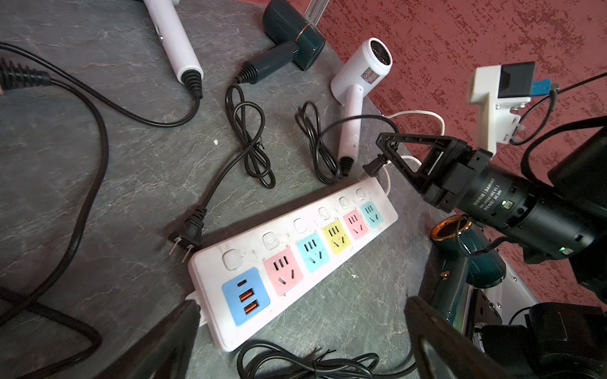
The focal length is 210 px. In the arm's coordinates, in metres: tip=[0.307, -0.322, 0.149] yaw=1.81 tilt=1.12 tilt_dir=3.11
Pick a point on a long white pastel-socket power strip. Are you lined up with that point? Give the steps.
Long white pastel-socket power strip: at (254, 273)
Where the gripper would land if it went straight down: (236, 321)
Offset right in the picture ≈ 0.011 m
Offset up in the picture ≈ 0.036 m
Picture right, in the arm's axes = (cos(yaw), sin(yaw)) = (cos(1.81), sin(1.81)) = (-0.237, 0.972)
Picture up, in the arm's axes = (-sin(yaw), cos(yaw)) = (-0.972, -0.237)
Move = offset right · picture right + offset up · picture up = 0.011 · (-0.237, 0.972) + 0.036 · (-0.972, -0.237) = (-0.038, 0.002) m
Goal = tip + move = (0.307, -0.322) + (-0.038, 0.002) = (0.269, -0.320) m
Length of the move = √((-0.038)² + 0.002²) = 0.038 m
Lined up (within 0.02 m)? 0.038 ≥ 0.02, so no
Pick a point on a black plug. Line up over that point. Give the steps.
Black plug: at (186, 237)
Where the gripper would land if it went straight down: (236, 321)
Offset right in the picture ≈ -0.052 m
Offset up in the picture ≈ 0.059 m
Picture right, in the arm's axes = (cos(yaw), sin(yaw)) = (cos(1.81), sin(1.81)) = (-0.237, 0.972)
Picture up, in the arm's axes = (-sin(yaw), cos(yaw)) = (-0.972, -0.237)
Move = offset right · picture right + offset up · picture up = -0.052 · (-0.237, 0.972) + 0.059 · (-0.972, -0.237) = (-0.045, -0.065) m
Goal = tip + move = (0.307, -0.322) + (-0.045, -0.065) = (0.262, -0.387) m
Length of the move = √((-0.045)² + (-0.065)²) = 0.079 m
Lined up before moving (within 0.02 m)? 0.079 ≥ 0.02, so no
